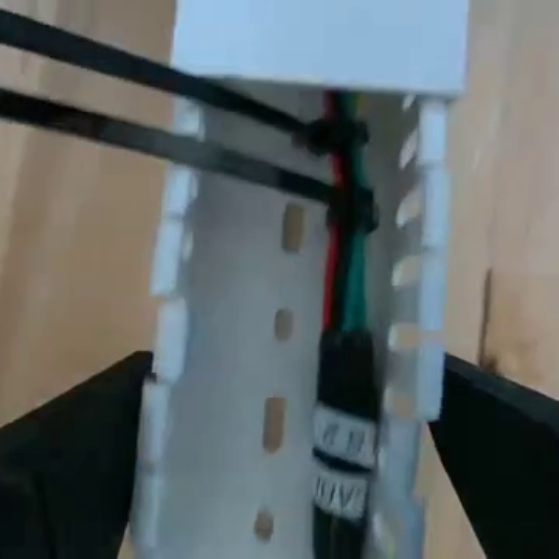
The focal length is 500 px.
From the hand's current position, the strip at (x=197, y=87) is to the left.
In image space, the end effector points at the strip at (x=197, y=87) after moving up.
